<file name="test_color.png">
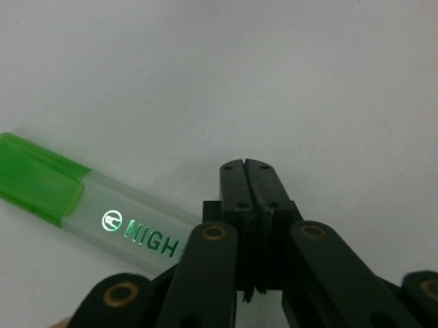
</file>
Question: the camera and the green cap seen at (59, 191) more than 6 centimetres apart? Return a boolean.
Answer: true

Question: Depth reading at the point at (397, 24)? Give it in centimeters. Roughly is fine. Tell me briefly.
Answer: Estimated at 14 centimetres.

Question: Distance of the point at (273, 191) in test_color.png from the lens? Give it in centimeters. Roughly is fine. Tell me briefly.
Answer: The depth is 8 centimetres.

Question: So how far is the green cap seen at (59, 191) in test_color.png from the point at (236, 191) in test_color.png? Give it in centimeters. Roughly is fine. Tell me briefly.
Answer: That's roughly 7 centimetres.

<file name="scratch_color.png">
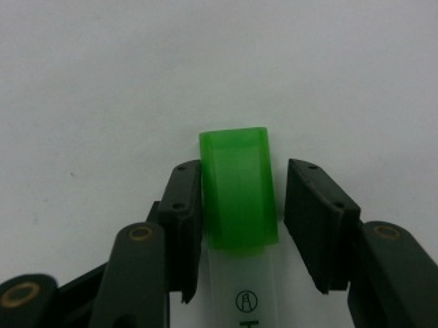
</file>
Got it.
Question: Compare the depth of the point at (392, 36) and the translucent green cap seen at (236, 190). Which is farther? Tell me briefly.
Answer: The point at (392, 36) is further.

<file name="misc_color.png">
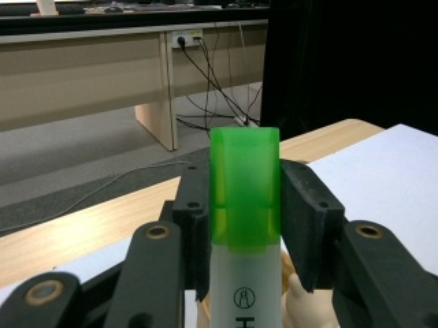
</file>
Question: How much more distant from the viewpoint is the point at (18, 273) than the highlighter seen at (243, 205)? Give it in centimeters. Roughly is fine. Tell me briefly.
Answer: Roughly 21 centimetres farther from the camera.

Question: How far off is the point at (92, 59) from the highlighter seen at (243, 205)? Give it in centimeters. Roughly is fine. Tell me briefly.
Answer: Just about 151 centimetres.

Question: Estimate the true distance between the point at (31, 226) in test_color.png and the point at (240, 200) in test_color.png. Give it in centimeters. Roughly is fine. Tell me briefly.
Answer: Somewhere around 9 centimetres.

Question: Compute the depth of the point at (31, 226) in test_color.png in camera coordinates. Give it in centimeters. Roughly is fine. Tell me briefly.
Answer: Depth: 12 centimetres.

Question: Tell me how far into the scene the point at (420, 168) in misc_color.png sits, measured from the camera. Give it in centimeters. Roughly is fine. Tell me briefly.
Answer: It's 44 centimetres away.

